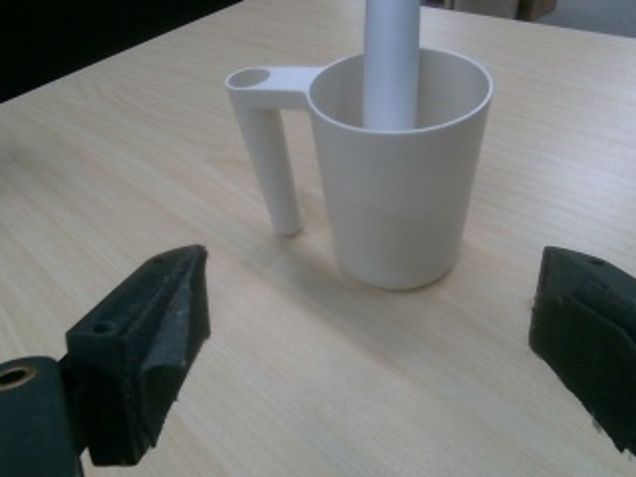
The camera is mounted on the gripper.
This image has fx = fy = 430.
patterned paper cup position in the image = patterned paper cup not visible
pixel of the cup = (406, 187)
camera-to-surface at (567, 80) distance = 35.4 centimeters
